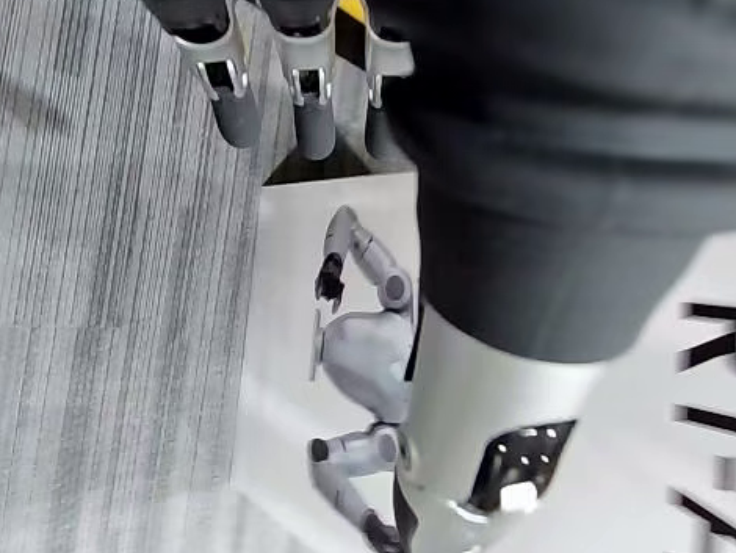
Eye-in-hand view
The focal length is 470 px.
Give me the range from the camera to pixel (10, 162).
529 mm.
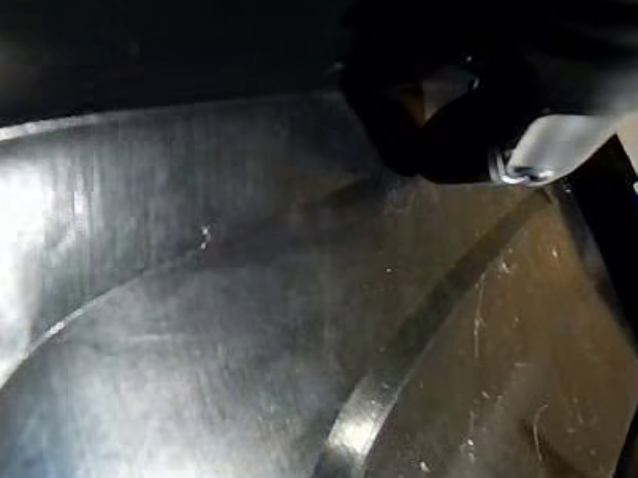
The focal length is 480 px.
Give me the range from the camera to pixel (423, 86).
109 mm.
